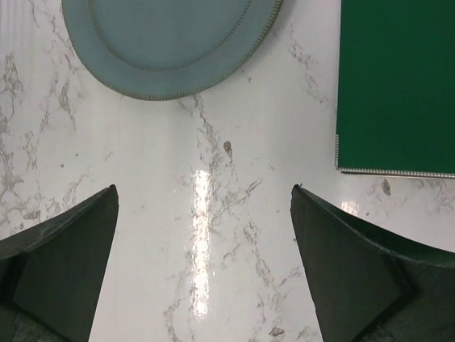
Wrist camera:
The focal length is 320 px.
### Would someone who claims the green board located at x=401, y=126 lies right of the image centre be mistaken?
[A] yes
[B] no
[B]

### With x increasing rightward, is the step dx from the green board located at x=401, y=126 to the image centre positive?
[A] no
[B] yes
[A]

